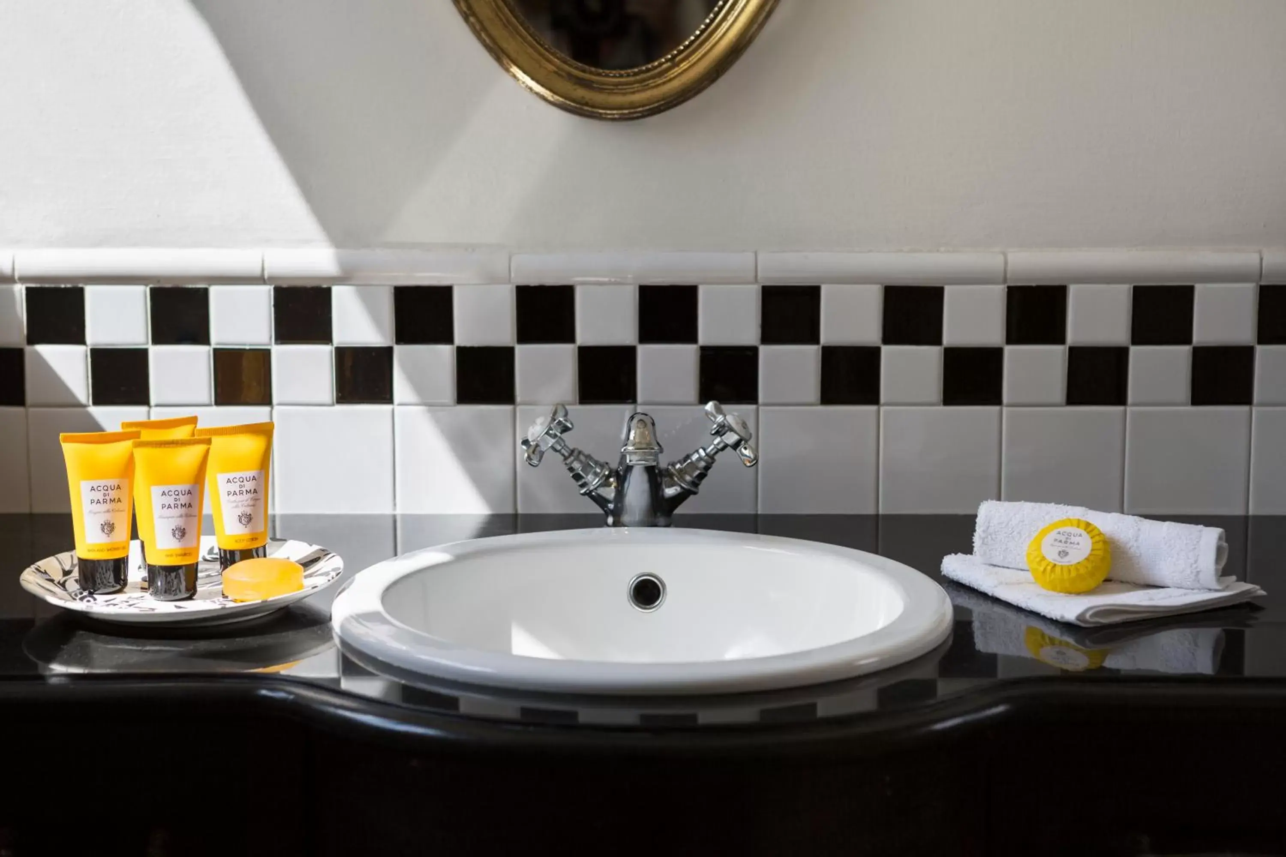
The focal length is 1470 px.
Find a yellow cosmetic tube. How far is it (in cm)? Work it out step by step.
Location: (100, 505)
Edge pixels: (98, 432), (103, 591)
Size in pixels = sqrt((103 - 98)^2 + (591 - 432)^2) = 159 px
Physical size: about 12.1 cm
Depth = focal length * physical size / size in pixels = 1470 * 12.1 / 159 = 111.9 cm
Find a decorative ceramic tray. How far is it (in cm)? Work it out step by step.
Location: (190, 610)
Edge pixels: (23, 587), (337, 577)
Size in pixels = sqrt((337 - 23)^2 + (587 - 577)^2) = 314 px
Physical size: about 23.7 cm
Depth = focal length * physical size / size in pixels = 1470 * 23.7 / 314 = 111.0 cm
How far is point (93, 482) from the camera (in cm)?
110.4
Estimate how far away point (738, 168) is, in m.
1.440
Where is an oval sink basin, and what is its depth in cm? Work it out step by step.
Location: (639, 614)
Edge pixels: (336, 614), (948, 614)
Size in pixels = 948 - 336 = 612 px
Physical size: about 51.5 cm
Depth = focal length * physical size / size in pixels = 1470 * 51.5 / 612 = 123.7 cm
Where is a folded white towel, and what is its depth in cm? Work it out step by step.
Location: (1095, 600)
Edge pixels: (943, 572), (1259, 595)
Size in pixels = sqrt((1259 - 943)^2 + (595 - 572)^2) = 317 px
Physical size: about 24.1 cm
Depth = focal length * physical size / size in pixels = 1470 * 24.1 / 317 = 111.8 cm
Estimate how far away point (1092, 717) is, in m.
0.948
